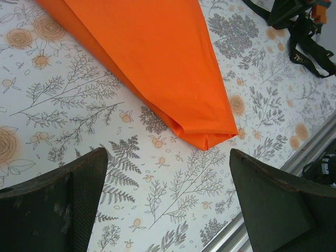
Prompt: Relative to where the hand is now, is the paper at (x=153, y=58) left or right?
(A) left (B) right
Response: (A) left

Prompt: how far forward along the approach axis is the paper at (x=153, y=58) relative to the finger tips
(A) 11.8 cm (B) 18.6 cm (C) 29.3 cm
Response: (B) 18.6 cm

